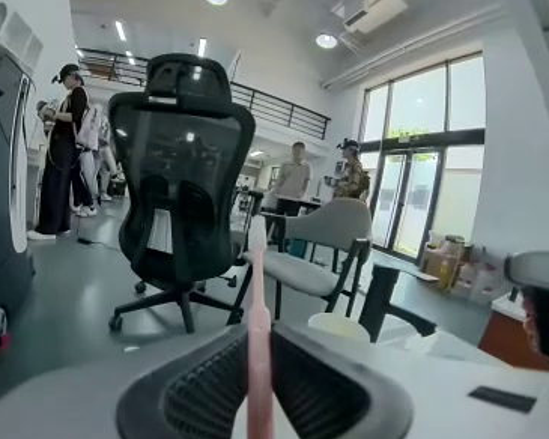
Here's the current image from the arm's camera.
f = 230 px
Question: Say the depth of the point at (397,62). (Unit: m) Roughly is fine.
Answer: 4.12 m

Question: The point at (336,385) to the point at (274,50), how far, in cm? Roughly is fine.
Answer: 687 cm

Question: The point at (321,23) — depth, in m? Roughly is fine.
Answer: 4.57 m

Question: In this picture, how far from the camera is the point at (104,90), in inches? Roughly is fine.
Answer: 151 in

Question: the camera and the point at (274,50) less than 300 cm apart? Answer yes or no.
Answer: no

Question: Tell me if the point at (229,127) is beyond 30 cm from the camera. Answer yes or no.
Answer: yes

